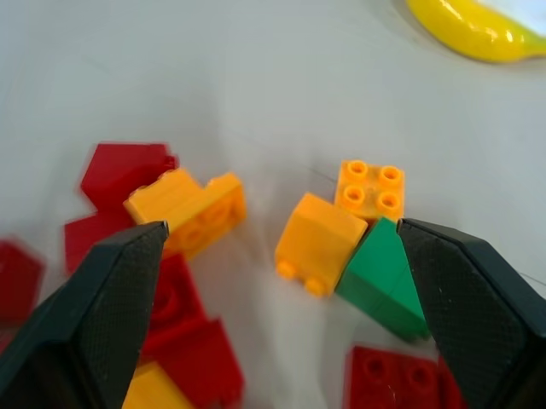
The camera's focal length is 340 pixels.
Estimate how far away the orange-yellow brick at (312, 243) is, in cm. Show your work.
Real size ≈ 2.7 cm
Edge pixels: (284, 228), (346, 261)
Size in pixels = √((346 - 284)² + (261 - 228)²) = 70 px
Depth = focal length · real size / size in pixels = 340 · 2.7 / 70 = 13.1 cm
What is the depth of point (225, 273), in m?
0.149
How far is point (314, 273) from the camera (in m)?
0.134
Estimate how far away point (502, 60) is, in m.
0.241
